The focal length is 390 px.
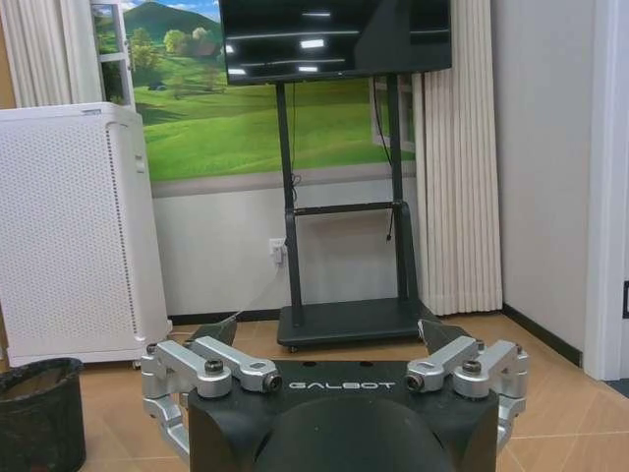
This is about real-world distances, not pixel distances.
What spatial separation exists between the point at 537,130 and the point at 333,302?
47.10 inches

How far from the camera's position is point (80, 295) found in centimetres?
149.6

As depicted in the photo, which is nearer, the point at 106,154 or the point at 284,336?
the point at 106,154

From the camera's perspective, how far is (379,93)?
185.0 centimetres

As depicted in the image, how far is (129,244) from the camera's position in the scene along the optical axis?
4.843 ft

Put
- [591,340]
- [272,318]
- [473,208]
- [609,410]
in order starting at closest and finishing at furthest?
[609,410] → [591,340] → [473,208] → [272,318]

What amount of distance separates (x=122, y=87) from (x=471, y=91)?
1.65 meters

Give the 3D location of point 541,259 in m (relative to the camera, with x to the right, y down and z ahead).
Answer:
(0.943, 0.080, 1.555)

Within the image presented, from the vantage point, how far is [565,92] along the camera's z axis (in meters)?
1.33

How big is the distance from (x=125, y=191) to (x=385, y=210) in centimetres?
118.8

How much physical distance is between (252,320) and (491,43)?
1.76 metres

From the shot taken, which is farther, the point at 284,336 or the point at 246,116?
the point at 246,116

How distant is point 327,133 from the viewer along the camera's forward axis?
1.89m

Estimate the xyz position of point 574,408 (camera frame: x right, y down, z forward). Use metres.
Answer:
(0.797, 0.509, 1.147)

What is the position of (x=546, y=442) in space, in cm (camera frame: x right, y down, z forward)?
(63.5, 54.5, 102.0)

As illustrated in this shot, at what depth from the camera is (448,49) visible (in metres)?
1.62

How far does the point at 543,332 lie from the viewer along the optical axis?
156.0cm

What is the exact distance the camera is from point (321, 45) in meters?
1.60

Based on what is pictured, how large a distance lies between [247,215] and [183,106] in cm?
61.8

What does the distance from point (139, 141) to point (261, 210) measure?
645 millimetres

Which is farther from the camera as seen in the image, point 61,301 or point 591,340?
point 61,301

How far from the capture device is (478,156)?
174.1cm

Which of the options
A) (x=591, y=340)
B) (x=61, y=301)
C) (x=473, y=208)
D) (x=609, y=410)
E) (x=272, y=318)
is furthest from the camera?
(x=272, y=318)
